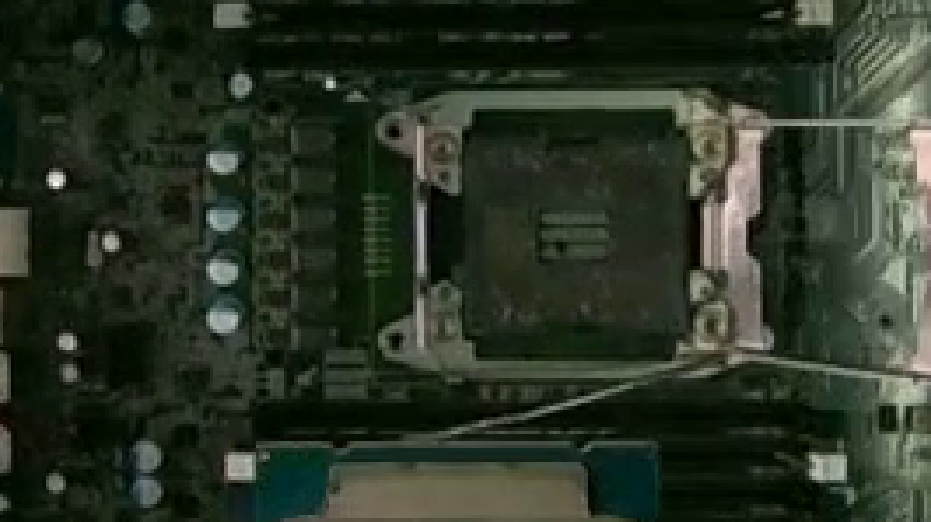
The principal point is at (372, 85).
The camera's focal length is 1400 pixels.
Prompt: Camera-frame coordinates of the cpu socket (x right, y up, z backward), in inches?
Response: (2.1, -1.4, -14.3)

